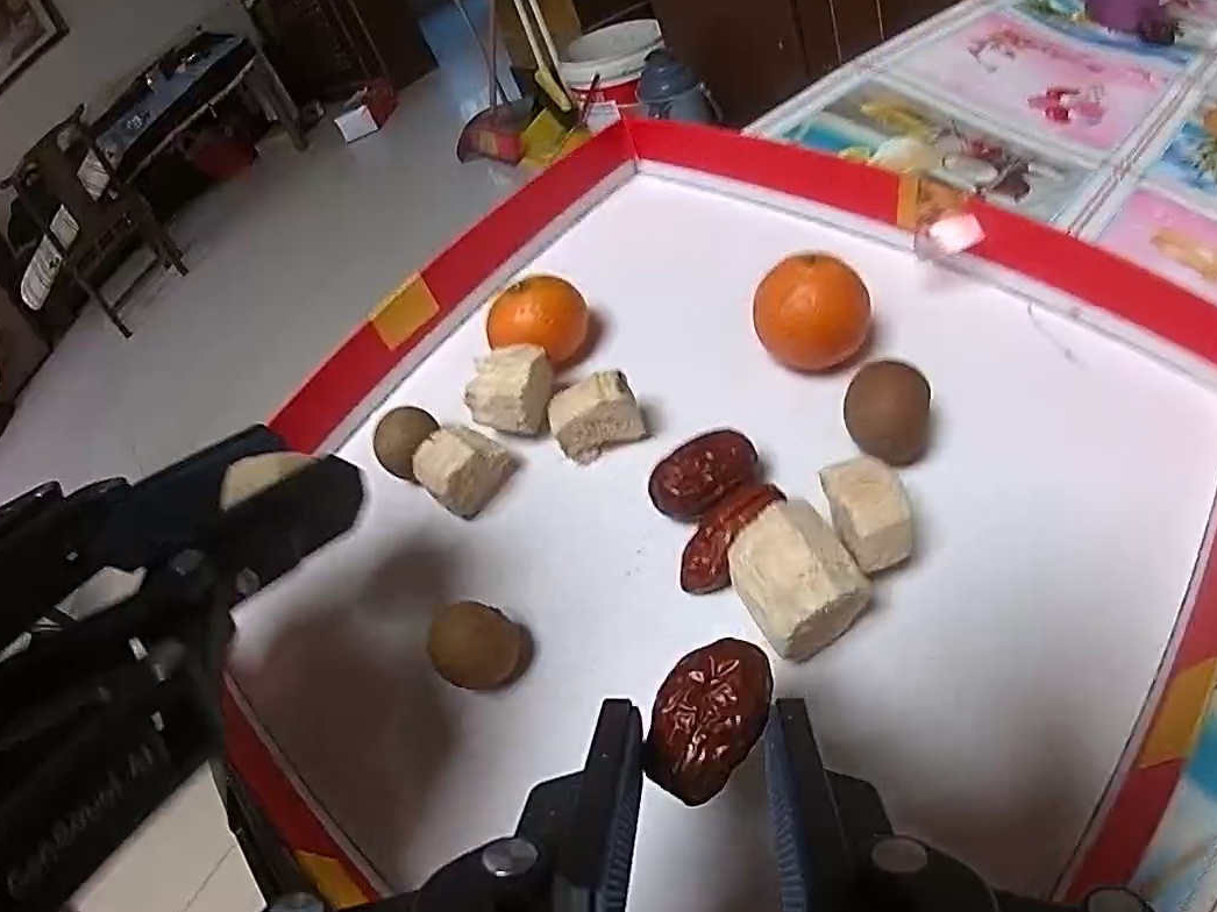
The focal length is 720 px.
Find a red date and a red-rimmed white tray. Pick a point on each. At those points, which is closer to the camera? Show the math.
Red date: pixel (710, 719), depth ≈ 11.2 cm
Red-rimmed white tray: pixel (1211, 353), depth ≈ 17.3 cm
Compare the depths: 11.2 < 17.3
Closer: red date
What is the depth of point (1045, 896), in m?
0.124
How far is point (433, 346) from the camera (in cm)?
24.3
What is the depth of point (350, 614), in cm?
19.3
